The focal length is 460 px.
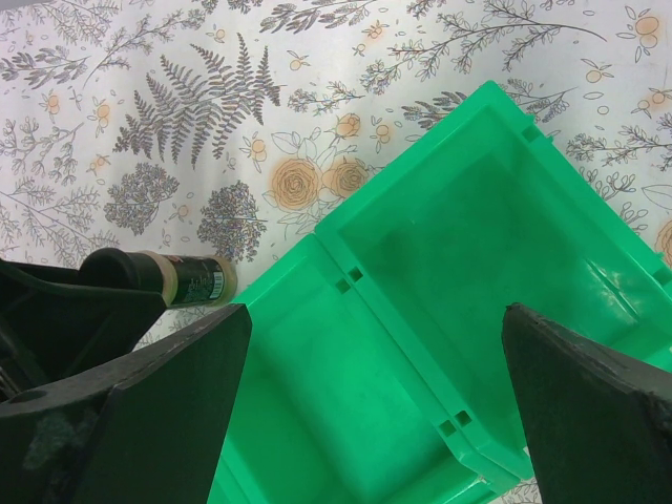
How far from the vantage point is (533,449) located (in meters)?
0.115

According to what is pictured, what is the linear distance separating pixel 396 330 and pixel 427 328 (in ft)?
0.149

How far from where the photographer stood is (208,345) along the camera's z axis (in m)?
0.118

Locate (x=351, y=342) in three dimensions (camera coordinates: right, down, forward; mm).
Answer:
(11, 63, 317)

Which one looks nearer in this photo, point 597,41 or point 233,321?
point 233,321

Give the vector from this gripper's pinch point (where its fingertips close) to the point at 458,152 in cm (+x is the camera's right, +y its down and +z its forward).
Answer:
(5.4, -7.4, 9.4)

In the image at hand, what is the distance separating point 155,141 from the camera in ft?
1.266

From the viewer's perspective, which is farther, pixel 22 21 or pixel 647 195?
pixel 22 21

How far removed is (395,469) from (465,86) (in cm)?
26.4

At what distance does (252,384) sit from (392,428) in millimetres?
99

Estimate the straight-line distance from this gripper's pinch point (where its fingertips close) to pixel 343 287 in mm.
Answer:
93

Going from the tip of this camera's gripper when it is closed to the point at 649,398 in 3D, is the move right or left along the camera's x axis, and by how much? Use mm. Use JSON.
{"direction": "right", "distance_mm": 36}

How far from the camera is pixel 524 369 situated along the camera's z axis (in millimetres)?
122

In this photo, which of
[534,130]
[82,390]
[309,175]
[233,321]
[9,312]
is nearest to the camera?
[82,390]

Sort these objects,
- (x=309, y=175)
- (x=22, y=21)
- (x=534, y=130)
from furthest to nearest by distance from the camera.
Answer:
(x=22, y=21)
(x=309, y=175)
(x=534, y=130)

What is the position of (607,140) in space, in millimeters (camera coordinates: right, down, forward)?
(169, -70, 269)

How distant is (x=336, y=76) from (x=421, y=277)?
16.0cm

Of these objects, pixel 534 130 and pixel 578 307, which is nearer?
pixel 534 130

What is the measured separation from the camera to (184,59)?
0.381 meters

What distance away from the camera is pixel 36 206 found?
0.427 meters

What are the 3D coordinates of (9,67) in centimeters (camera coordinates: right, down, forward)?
(-30.1, -17.1, 44.7)

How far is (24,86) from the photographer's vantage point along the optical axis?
1.441ft

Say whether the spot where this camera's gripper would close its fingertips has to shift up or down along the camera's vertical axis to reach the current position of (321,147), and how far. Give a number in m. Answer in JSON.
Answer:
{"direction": "up", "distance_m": 0.096}

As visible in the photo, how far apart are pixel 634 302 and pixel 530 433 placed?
0.566ft

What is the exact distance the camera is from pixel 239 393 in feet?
0.955

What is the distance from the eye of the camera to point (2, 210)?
17.34 inches

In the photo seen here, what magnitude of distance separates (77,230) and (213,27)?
20.7 cm
